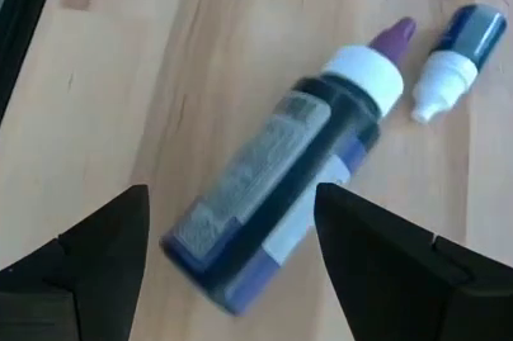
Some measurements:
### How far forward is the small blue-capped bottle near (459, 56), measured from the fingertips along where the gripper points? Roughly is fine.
About 2 inches

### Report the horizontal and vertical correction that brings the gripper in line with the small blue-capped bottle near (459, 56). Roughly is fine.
3 inches to the right; 1 inch up

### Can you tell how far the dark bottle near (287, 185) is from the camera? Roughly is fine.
About 5 inches

